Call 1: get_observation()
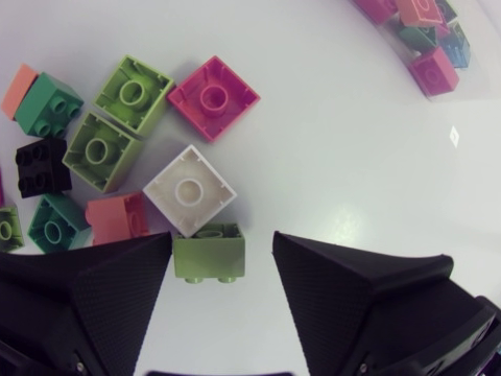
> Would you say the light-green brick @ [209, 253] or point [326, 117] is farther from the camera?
point [326, 117]
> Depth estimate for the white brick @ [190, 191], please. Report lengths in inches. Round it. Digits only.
4
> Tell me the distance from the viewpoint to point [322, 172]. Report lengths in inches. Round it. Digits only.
5
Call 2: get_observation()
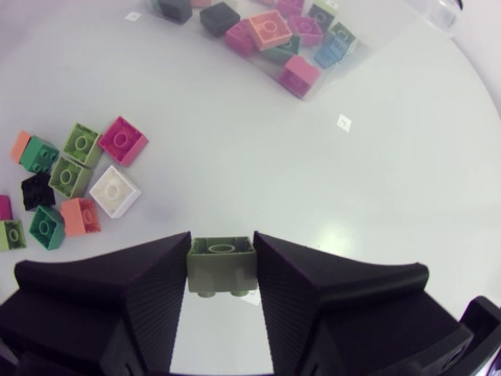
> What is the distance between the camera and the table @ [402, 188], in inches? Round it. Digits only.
9
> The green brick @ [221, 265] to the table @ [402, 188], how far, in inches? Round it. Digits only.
10
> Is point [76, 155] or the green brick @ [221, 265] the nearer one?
green brick @ [221, 265]
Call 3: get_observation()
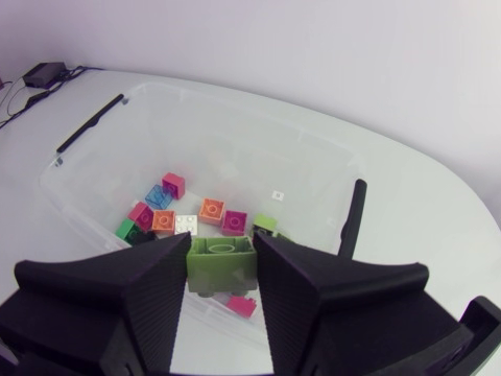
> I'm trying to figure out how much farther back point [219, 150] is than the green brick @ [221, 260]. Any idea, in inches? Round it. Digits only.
8
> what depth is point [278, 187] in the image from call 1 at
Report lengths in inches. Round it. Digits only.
5
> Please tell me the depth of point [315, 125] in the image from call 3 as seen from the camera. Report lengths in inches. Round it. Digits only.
20
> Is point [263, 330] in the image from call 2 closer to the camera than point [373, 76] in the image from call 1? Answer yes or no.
No
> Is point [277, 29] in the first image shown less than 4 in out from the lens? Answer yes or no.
No
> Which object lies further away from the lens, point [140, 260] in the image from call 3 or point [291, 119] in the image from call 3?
point [291, 119] in the image from call 3
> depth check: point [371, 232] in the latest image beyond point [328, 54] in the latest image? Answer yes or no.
No
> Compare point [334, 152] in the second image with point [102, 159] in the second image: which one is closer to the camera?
point [102, 159] in the second image
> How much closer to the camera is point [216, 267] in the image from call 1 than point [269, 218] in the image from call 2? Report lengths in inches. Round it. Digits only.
4
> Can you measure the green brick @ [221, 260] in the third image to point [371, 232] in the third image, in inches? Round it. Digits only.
14
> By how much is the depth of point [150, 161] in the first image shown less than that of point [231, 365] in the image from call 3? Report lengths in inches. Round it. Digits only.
5
